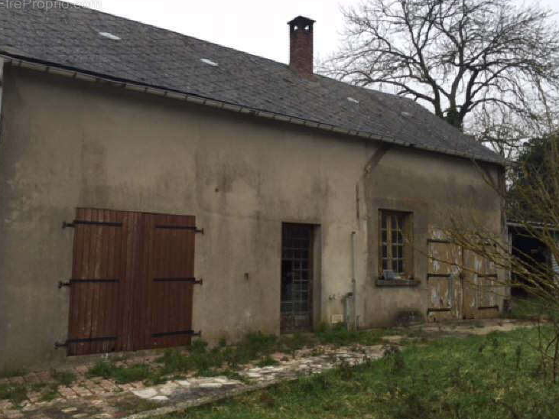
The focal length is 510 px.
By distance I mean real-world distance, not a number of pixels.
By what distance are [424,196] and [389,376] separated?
19.8ft

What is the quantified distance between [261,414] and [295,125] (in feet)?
18.5

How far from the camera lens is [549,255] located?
196 inches

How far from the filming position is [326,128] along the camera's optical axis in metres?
9.27

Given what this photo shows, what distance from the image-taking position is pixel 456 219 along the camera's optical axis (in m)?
11.4

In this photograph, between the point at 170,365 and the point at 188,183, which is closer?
the point at 170,365

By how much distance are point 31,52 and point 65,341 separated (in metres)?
3.85

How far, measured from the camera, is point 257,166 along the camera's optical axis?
28.2 ft

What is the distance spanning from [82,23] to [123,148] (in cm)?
326

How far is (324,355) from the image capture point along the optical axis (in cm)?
735

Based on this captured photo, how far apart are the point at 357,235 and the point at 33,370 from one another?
6.00m

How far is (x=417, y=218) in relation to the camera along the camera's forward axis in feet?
35.8

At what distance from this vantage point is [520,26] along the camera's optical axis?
19.7 metres

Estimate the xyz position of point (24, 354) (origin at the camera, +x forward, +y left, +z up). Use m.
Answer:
(6.33, 3.19, -1.81)

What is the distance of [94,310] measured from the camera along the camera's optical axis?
6.84 metres

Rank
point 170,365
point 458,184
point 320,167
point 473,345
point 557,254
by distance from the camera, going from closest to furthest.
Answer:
1. point 557,254
2. point 170,365
3. point 473,345
4. point 320,167
5. point 458,184

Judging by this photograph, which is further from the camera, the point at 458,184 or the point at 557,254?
the point at 458,184

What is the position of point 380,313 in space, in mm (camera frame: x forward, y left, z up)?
(10067, -1992, -2045)

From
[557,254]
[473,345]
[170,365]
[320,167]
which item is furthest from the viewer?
[320,167]

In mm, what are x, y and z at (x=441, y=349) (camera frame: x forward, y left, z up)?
(7446, -2362, -2034)

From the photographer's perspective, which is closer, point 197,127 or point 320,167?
point 197,127

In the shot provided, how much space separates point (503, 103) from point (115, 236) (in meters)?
18.7

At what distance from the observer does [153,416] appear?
451cm
